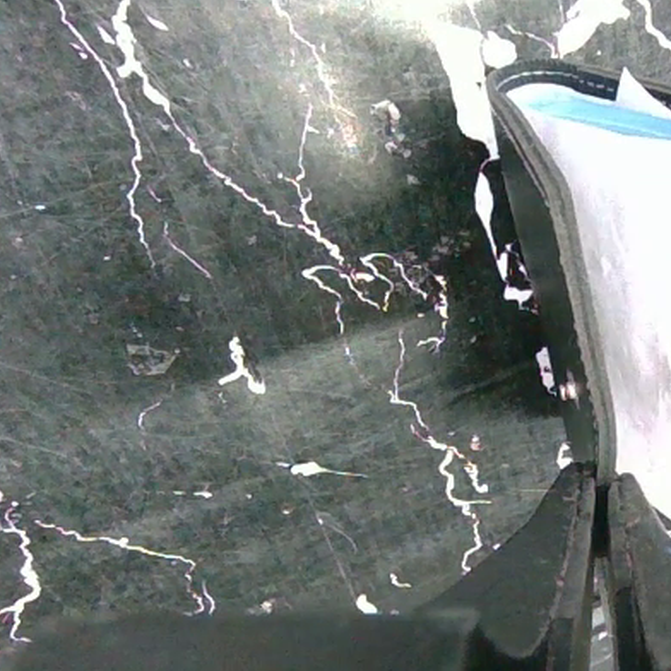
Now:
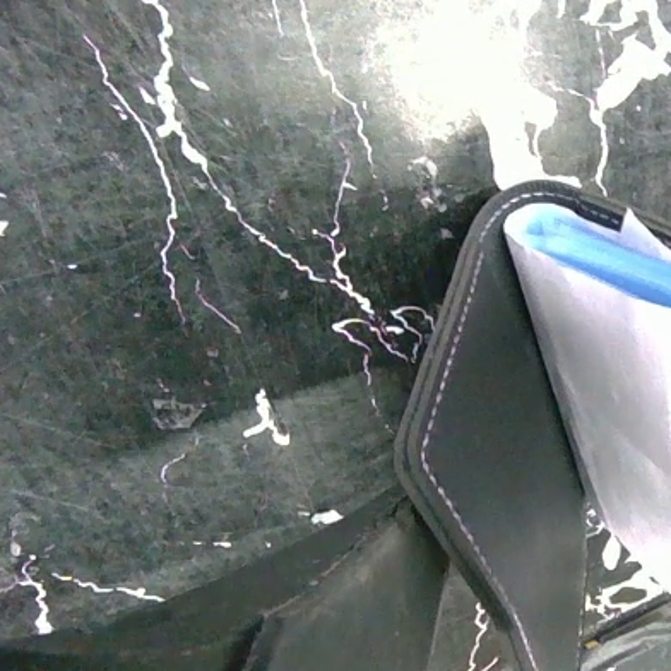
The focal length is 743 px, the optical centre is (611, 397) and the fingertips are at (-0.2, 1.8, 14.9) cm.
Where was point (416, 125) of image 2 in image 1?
[377, 68]
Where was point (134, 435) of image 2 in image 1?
[110, 381]
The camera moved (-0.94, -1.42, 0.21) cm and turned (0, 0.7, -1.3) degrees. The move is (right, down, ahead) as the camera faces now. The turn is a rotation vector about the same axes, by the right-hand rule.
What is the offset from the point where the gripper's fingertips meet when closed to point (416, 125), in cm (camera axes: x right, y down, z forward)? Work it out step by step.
Same point in image 1: (377, 68)
Lens distortion: small
With the camera's turn undone = (377, 68) rotated by (0, -0.7, 1.3) degrees = (375, 61)
Shift in y = 61 - 125 = -64 px
Pixels from centre = 61 - 397 = -336 px
Depth = (focal length * move down - pixels from centre * move ahead) / shift = (743 * (-1.42) - (-336) * 0.21) / (-64) = (-1055.06 - (-70.56)) / (-64) = -984.5 / (-64) = 15.4 cm
Right of the camera = (x - centre x) * depth / focal length = (416 - 611) * 15.4 / 743 = -4.0 cm
Down from the camera = (y - centre y) * depth / focal length = (125 - 397) * 15.4 / 743 = -5.6 cm
Offset = (right, down, depth) - fingertips = (-4.0, -5.6, 15.4) - (-0.2, 1.8, 14.9) = (-3.8, -7.4, 0.5) cm
Between the fingers? no
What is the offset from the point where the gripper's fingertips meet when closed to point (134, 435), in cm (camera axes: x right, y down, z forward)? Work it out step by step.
Same point in image 1: (110, 381)
Lens distortion: small
With the camera's turn undone = (110, 381) rotated by (0, -0.7, 1.3) degrees = (97, 369)
Shift in y = 369 - 435 = -66 px
Pixels from centre = 369 - 397 = -28 px
Depth = (focal length * move down - pixels from centre * move ahead) / shift = (743 * (-1.42) - (-28) * 0.21) / (-66) = (-1055.06 - (-5.88)) / (-66) = -1049.18 / (-66) = 15.9 cm
Right of the camera = (x - centre x) * depth / focal length = (134 - 611) * 15.9 / 743 = -10.2 cm
Down from the camera = (y - centre y) * depth / focal length = (435 - 397) * 15.9 / 743 = 0.8 cm
Offset = (right, down, depth) - fingertips = (-10.2, 0.8, 15.9) - (-0.2, 1.8, 14.9) = (-10.0, -1.0, 1.0) cm
Between the fingers? no
